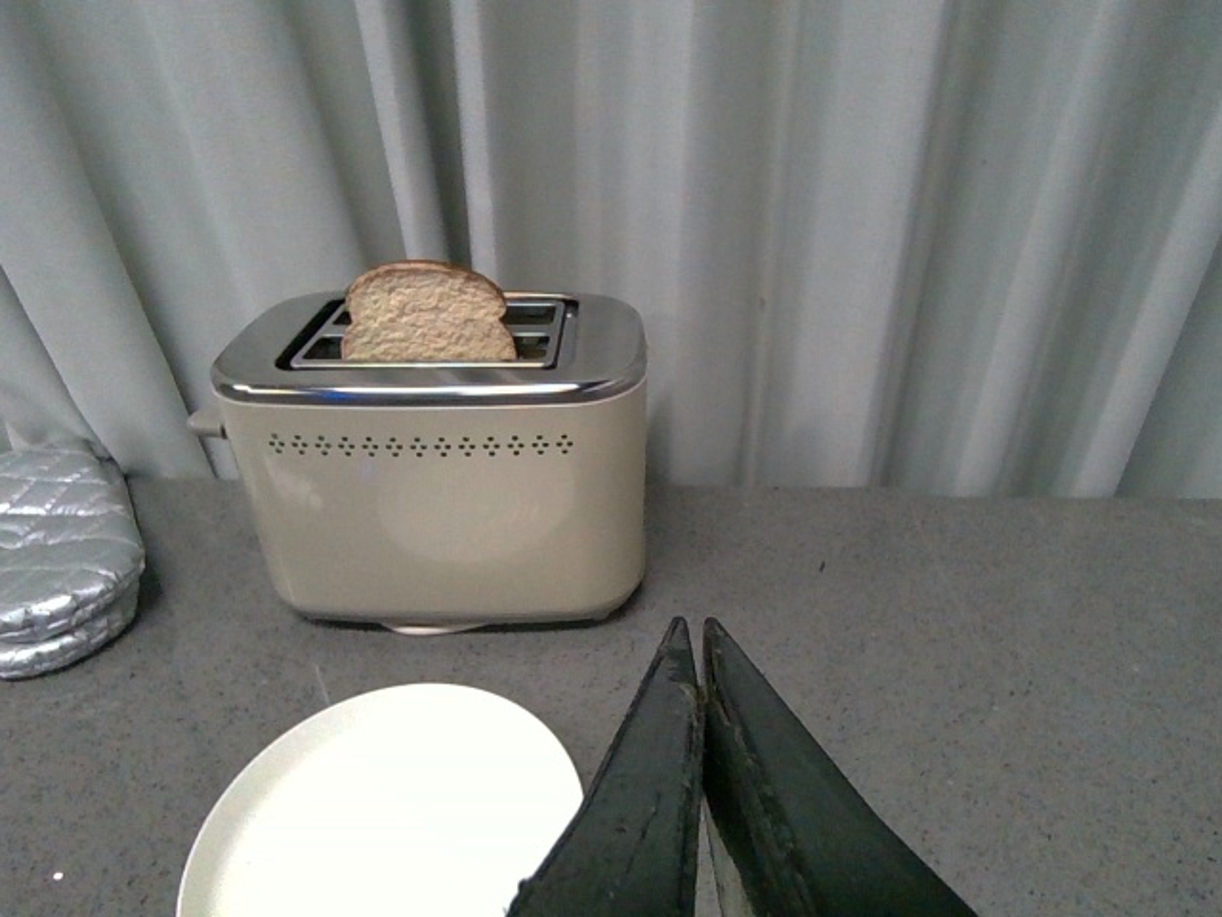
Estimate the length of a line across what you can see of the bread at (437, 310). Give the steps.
Actual size ≈ 9.1 cm
Opposite edges: (348, 310), (505, 310)
Size in pixels = 505 - 348 = 157 px
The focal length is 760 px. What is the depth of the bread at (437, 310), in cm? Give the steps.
Depth = focal length × actual size / size in pixels = 760 × 9.1 / 157 = 44.1 cm
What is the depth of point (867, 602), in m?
0.53
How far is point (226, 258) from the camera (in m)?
0.58
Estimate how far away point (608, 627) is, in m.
0.51
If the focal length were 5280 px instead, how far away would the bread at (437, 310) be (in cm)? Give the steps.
Depth = focal length × actual size / size in pixels = 5280 × 9.1 / 157 = 306.0 cm
